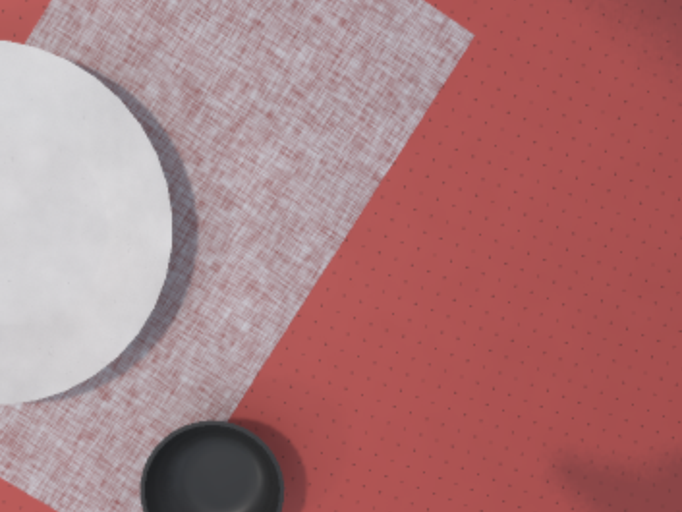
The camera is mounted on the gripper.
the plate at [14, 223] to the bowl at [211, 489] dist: 21.9 cm
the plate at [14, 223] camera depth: 41.3 cm
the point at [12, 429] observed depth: 42.0 cm
